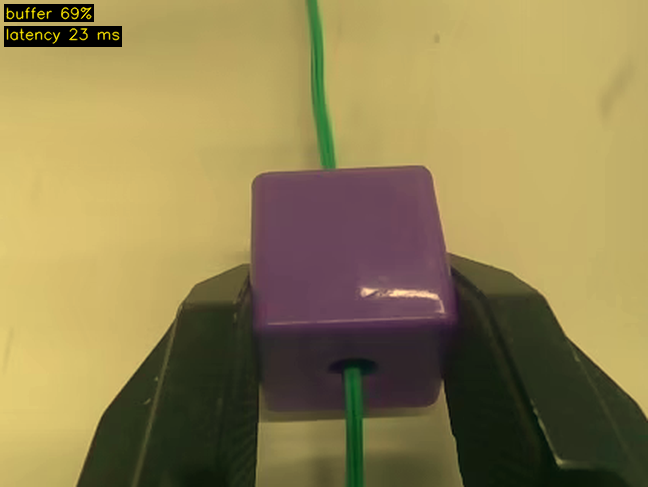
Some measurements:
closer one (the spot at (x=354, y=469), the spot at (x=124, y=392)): spot at (x=124, y=392)
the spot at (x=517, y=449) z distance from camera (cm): 6.5
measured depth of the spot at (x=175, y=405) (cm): 6.4
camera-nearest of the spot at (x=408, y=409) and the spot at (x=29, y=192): spot at (x=408, y=409)
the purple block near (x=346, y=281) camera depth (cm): 8.3
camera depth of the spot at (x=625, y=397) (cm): 6.5
